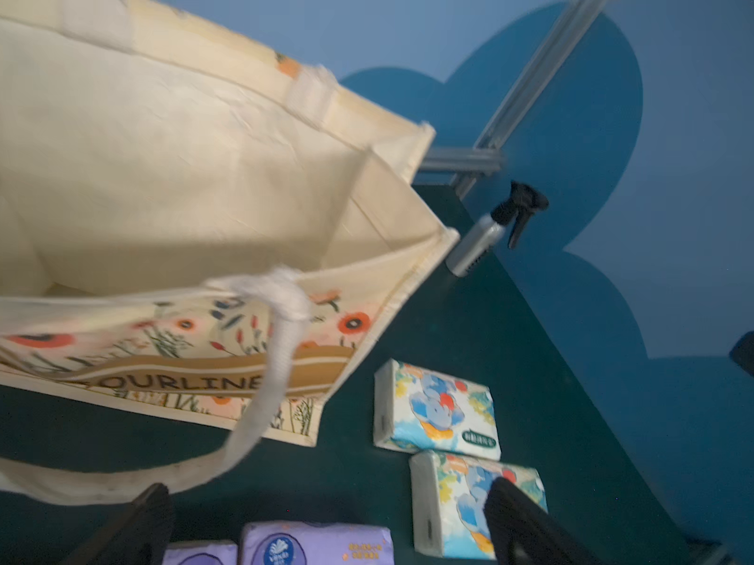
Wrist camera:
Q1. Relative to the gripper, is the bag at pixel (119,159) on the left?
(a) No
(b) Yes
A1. b

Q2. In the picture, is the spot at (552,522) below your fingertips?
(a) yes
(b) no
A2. a

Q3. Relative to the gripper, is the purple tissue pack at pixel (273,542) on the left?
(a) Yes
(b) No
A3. a

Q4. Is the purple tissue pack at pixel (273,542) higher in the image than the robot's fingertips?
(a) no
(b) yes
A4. a

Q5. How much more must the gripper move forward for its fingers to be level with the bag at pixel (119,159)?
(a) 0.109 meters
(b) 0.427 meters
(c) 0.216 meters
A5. c

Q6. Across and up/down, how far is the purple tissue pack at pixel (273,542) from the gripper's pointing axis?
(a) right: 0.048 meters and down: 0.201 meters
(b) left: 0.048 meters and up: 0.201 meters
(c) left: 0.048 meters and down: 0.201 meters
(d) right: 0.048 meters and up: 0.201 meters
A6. c

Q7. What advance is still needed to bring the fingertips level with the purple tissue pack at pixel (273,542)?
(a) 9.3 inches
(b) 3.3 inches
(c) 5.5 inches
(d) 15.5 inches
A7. b

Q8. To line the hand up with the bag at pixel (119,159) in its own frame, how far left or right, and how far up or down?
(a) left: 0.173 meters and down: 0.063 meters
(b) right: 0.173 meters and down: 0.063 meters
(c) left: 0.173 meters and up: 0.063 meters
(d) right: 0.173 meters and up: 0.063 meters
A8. c

